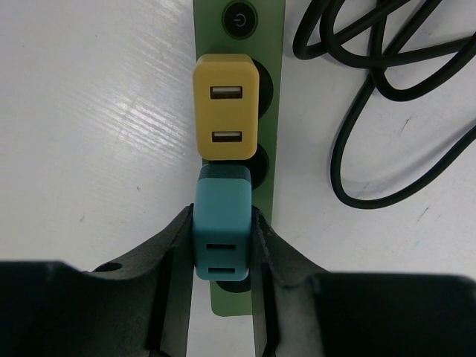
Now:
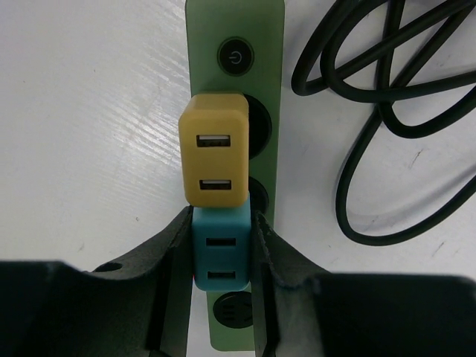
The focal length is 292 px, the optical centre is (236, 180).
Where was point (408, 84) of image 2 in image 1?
[399, 51]
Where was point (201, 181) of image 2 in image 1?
[214, 133]
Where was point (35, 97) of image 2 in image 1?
[34, 63]
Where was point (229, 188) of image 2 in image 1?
[239, 140]
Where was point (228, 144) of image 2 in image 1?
[240, 96]
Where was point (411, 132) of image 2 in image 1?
[402, 95]
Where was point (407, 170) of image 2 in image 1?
[396, 137]
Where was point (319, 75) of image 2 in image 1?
[318, 40]
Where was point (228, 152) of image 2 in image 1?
[240, 104]
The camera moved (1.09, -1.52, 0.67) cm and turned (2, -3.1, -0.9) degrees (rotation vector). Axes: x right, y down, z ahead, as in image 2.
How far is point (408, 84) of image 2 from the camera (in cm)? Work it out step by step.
Same point in image 1: (399, 51)
Lens distortion: small
Without the rotation = (399, 51) rotated by (-2, 3.1, 0.9) degrees = (420, 62)
Disparity in y = 62 − 84 = -22 px
Pixels from centre = 62 − 180 = -118 px
Depth = (focal length × move down − pixels from centre × move ahead) ÷ disparity = (292 × (-1.52) − (-118) × 0.67) ÷ (-22) = (-443.84 − (-79.06)) ÷ (-22) = -364.78 ÷ (-22) = 16.6 cm
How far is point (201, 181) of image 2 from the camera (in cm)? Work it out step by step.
Same point in image 1: (214, 133)
Lens distortion: small
Without the rotation = (214, 133) rotated by (-2, 3.1, 0.9) degrees = (231, 143)
Disparity in y = 143 − 181 = -38 px
Pixels from centre = 143 − 180 = -37 px
Depth = (focal length × move down − pixels from centre × move ahead) ÷ disparity = (292 × (-1.52) − (-37) × 0.67) ÷ (-38) = (-443.84 − (-24.79)) ÷ (-38) = -419.05 ÷ (-38) = 11.0 cm
